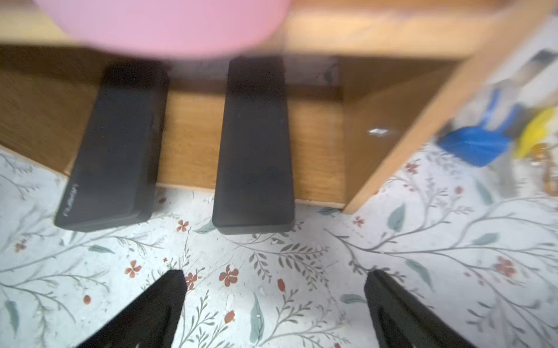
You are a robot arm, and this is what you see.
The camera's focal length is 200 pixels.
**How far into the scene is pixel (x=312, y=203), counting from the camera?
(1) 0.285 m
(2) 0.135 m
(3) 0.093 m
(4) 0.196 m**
4

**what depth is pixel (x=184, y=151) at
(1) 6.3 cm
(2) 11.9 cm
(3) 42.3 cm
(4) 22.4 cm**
4

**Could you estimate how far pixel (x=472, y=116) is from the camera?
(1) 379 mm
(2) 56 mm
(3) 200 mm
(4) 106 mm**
3

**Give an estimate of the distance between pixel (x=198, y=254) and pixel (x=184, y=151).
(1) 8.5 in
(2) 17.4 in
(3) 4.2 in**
3

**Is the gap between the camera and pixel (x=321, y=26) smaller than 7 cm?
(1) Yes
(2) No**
1

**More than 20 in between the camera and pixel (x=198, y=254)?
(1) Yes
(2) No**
2

